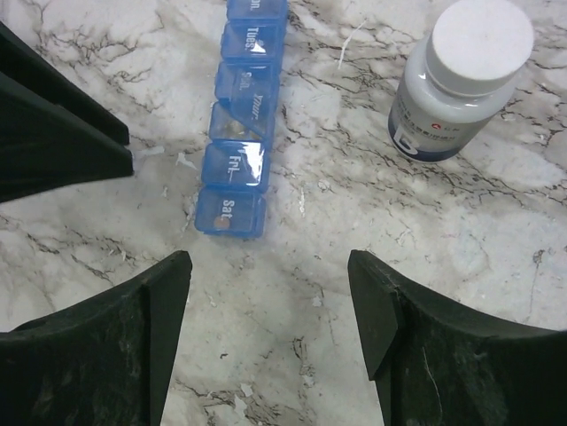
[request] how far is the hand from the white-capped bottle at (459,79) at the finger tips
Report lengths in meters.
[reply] Around 0.106 meters, I'd say.
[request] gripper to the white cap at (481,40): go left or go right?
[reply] I'm going with right.
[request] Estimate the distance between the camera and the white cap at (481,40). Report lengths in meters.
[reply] Roughly 0.137 meters.
